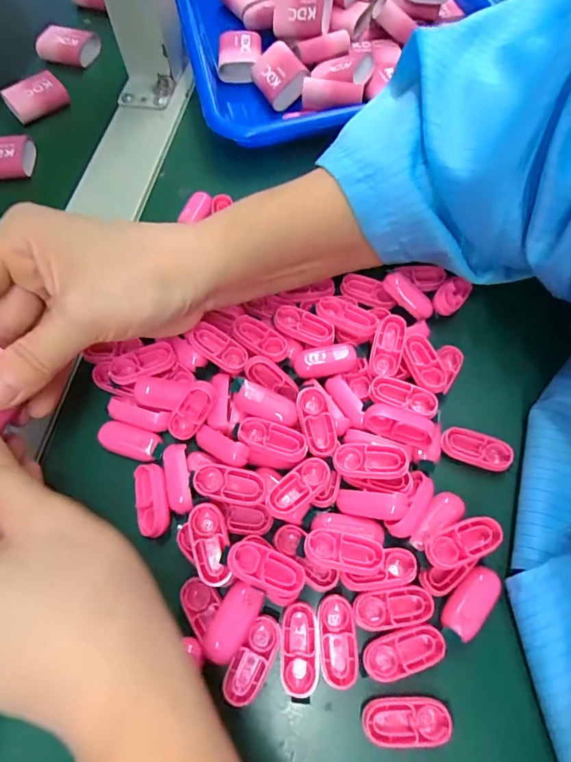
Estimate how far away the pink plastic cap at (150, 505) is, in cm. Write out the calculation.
Edge pixels: (147, 464), (155, 539)
Physical size ≈ 3.6 cm
Apparent size = √((155 − 147)² + (539 − 464)²) = 75 px
Focal length ≈ 460 px
Distance = focal length × physical size ÷ apparent size = 460 × 3.6 ÷ 75 = 22.1 cm
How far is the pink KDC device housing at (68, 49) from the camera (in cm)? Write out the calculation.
Edge pixels: (36, 40), (100, 52)
Physical size ≈ 5.7 cm
Apparent size = √((100 − 36)² + (52 − 40)²) = 65 px
Distance = focal length × physical size ÷ apparent size = 460 × 5.7 ÷ 65 = 40.3 cm
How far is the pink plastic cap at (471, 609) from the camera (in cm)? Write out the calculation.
Edge pixels: (491, 570), (453, 632)
Physical size ≈ 3.2 cm
Apparent size = √((491 − 453)² + (632 − 570)²) = 73 px
Distance = focal length × physical size ÷ apparent size = 460 × 3.2 ÷ 73 = 20.2 cm
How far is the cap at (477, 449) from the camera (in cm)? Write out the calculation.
Edge pixels: (441, 438), (513, 460)
Physical size ≈ 3.8 cm
Apparent size = √((513 − 441)² + (460 − 438)²) = 75 px
Distance = focal length × physical size ÷ apparent size = 460 × 3.8 ÷ 75 = 23.3 cm
